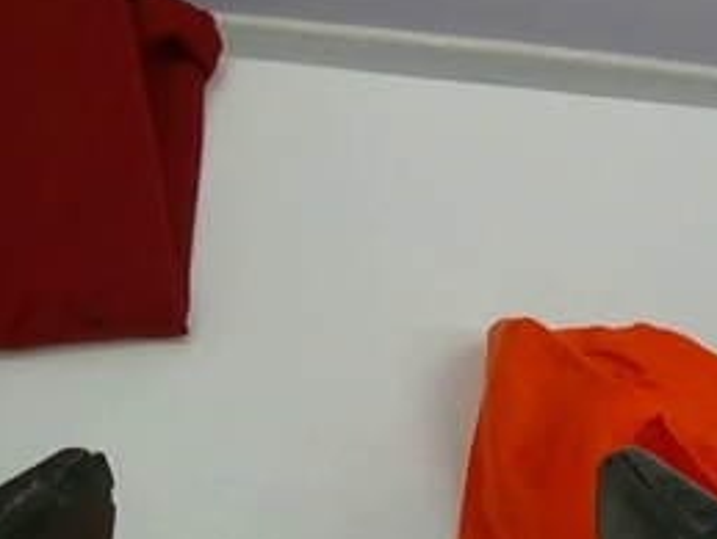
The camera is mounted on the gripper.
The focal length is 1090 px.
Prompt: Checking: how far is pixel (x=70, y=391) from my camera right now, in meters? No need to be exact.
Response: 0.46 meters

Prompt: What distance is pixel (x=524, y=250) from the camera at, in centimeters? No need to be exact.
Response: 52 centimeters

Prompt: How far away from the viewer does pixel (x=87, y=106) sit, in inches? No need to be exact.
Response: 20 inches

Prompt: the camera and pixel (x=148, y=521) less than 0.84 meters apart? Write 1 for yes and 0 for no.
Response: 1

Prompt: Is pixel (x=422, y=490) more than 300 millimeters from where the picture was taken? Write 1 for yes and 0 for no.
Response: 1

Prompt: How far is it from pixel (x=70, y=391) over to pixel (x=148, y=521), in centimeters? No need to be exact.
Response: 7 centimeters

